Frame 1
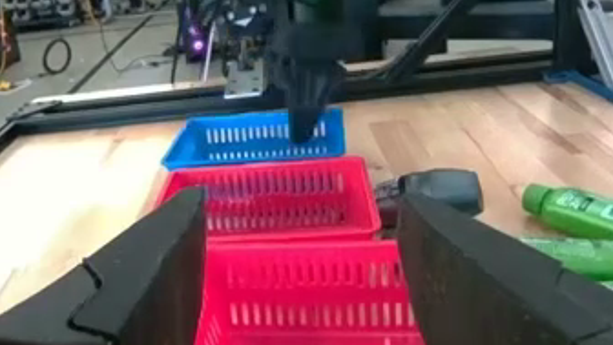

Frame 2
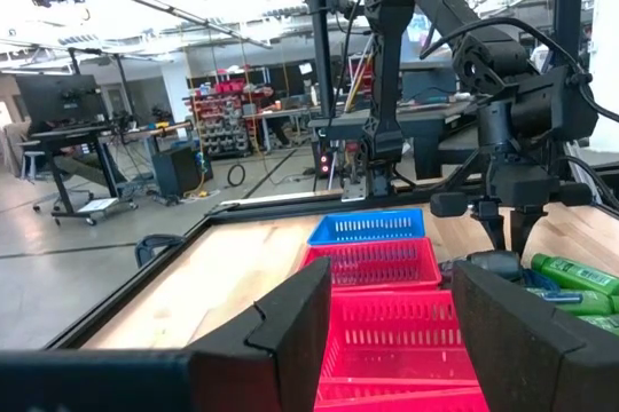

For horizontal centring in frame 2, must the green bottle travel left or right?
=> left
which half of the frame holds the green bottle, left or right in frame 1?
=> right
